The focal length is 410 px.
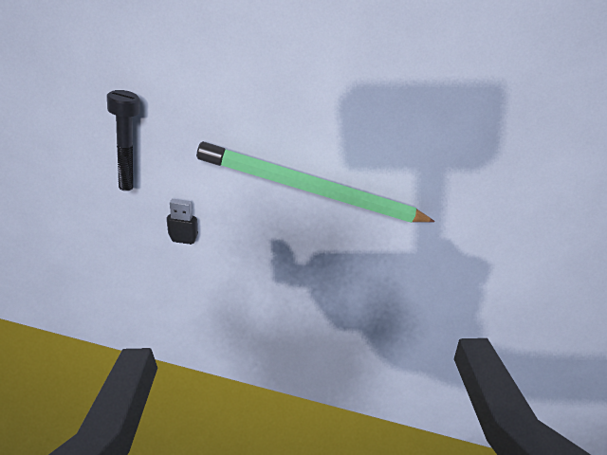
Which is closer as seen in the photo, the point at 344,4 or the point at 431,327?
the point at 344,4

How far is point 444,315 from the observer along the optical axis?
0.950ft

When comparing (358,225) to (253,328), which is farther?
(253,328)

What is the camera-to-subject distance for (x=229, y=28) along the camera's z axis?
0.613 ft

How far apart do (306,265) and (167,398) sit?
1.531m

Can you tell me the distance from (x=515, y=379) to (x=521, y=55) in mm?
258

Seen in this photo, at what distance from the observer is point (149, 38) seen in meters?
0.192

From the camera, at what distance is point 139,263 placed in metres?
0.282

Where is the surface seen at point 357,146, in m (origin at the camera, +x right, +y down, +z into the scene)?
(0.029, -0.043, 0.217)

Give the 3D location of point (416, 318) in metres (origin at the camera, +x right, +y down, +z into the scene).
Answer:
(0.082, 0.066, 0.294)

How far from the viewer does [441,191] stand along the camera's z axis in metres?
0.230

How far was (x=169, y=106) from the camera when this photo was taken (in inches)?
8.34

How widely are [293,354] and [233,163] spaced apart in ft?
0.595

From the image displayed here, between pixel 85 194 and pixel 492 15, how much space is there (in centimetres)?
23.9

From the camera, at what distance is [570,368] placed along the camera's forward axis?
314 millimetres

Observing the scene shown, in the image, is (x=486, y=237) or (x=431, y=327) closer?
(x=486, y=237)

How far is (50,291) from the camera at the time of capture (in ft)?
1.008
